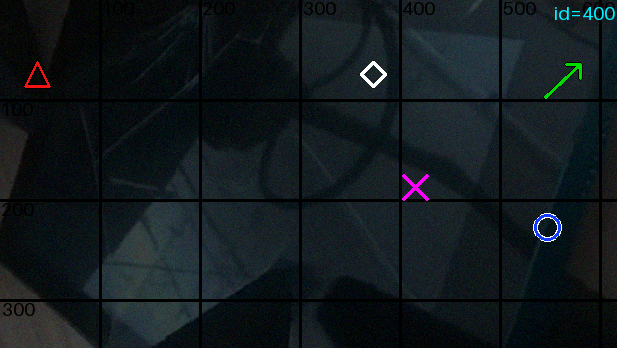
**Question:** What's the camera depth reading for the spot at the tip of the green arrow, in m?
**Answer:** 0.09

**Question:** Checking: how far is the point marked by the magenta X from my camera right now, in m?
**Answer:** 0.10

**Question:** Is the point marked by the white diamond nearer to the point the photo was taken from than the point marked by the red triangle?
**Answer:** Yes.

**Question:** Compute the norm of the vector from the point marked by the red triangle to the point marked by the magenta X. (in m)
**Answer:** 0.16

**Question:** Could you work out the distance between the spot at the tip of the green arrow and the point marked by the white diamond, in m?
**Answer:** 0.04

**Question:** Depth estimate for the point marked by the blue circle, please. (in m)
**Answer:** 0.09

